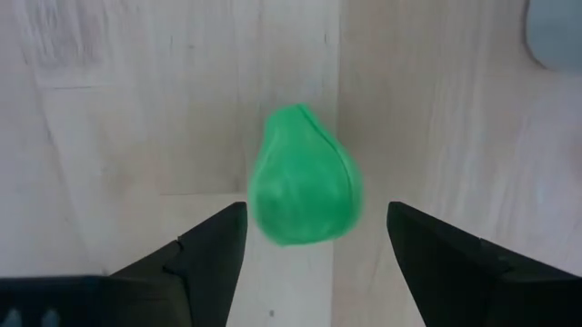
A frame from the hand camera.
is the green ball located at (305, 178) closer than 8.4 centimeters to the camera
No.
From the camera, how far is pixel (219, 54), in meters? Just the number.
0.13
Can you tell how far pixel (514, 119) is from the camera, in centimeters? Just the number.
15
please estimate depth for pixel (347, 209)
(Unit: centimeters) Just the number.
11
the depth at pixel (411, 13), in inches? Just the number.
5
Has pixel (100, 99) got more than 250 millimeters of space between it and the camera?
No.
